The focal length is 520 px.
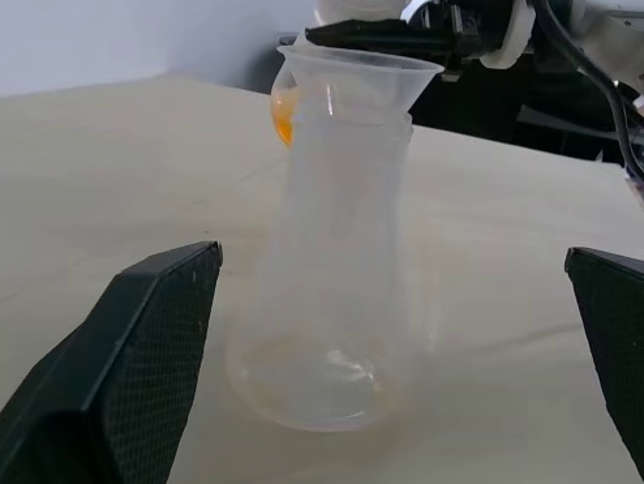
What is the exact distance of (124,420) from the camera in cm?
6.5

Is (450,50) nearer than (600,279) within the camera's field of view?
No

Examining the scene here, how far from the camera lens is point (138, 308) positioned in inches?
2.75

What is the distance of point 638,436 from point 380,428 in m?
0.15

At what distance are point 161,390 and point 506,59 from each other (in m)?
0.22

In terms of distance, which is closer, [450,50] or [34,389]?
[34,389]

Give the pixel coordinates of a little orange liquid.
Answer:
[284, 116]

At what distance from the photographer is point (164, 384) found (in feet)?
0.24

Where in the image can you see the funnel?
(360, 63)

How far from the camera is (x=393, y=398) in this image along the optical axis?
9.19 inches

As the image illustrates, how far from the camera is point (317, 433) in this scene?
213 millimetres

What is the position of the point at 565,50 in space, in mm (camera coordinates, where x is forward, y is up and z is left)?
(221, 87, -109)

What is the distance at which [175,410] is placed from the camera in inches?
3.07

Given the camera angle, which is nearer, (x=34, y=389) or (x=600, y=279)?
(x=34, y=389)

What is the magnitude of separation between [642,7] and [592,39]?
0.03 metres

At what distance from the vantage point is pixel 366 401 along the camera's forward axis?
0.752 ft

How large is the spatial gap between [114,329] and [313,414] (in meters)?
0.17

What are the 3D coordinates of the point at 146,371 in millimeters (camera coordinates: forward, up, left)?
(69, -17, 23)

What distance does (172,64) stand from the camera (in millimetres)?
827
